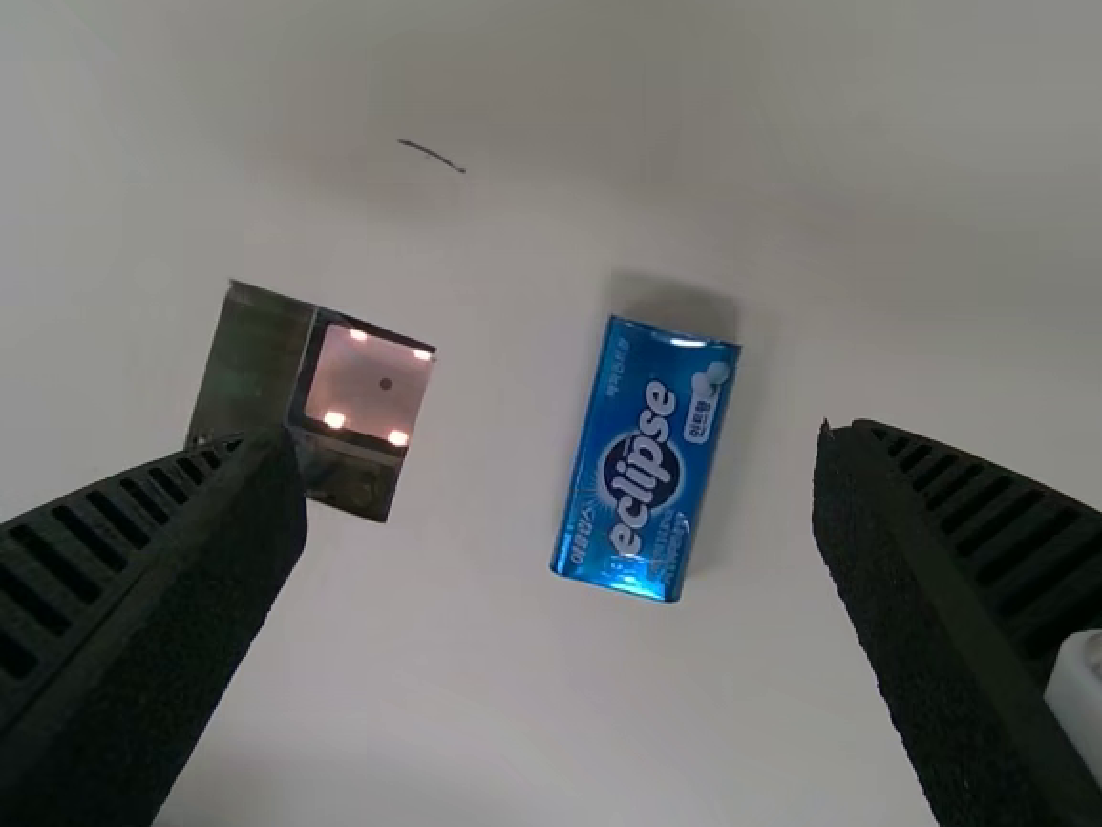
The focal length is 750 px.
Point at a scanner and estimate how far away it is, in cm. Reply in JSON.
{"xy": [367, 392], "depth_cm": 23.4}
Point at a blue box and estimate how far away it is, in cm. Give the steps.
Position in the image: (648, 461)
Edges: (611, 589), (674, 333)
Size in the image = √((674 − 611)² + (589 − 333)²) = 264 px
True size ≈ 7.4 cm
Distance = focal length × true size / size in the image = 750 × 7.4 / 264 = 21.0 cm
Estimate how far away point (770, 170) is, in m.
0.224
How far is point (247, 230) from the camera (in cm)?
23.4
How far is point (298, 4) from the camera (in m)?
0.229
